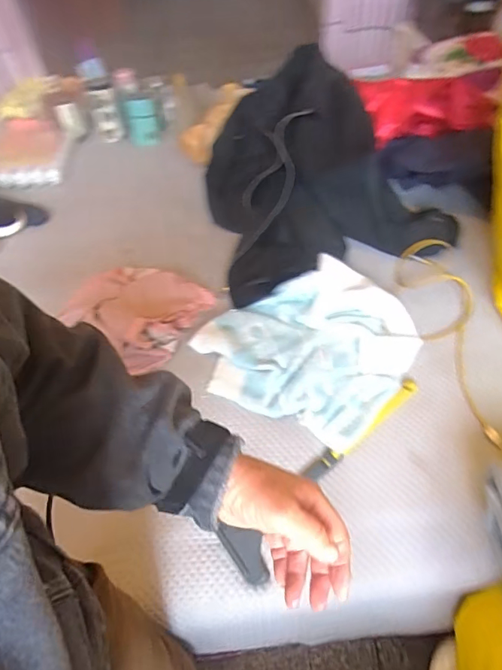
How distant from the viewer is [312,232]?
3.474 feet

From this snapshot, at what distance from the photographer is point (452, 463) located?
73.6cm

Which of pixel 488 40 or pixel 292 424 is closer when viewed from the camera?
pixel 292 424

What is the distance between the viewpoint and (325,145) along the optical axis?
1.081 metres

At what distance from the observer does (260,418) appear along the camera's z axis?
0.830 metres

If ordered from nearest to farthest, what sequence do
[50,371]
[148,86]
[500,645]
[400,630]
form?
1. [50,371]
2. [500,645]
3. [400,630]
4. [148,86]

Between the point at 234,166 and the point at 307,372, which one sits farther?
the point at 234,166

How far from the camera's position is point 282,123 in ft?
3.667

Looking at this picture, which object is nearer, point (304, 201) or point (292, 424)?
point (292, 424)

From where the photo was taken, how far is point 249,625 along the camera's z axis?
71.5 centimetres

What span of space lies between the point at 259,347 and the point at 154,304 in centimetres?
24.4

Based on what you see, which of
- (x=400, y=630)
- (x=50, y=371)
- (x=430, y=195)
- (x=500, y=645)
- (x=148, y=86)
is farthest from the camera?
(x=148, y=86)

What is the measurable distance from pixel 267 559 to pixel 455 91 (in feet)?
3.640

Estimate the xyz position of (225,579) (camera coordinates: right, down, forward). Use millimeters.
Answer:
(-35, 362, 703)

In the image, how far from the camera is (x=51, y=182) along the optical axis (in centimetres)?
134.9

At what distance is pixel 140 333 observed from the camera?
0.891 metres

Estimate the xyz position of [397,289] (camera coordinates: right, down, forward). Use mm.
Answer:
(337, -108, 986)

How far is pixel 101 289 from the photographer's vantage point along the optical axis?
1089mm

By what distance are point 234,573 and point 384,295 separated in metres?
0.600

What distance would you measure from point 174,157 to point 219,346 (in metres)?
0.776

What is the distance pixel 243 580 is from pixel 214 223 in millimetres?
845

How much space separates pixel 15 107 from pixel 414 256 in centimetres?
150.1

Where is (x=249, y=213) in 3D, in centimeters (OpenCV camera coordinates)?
(0.0, -31.5, 112.3)
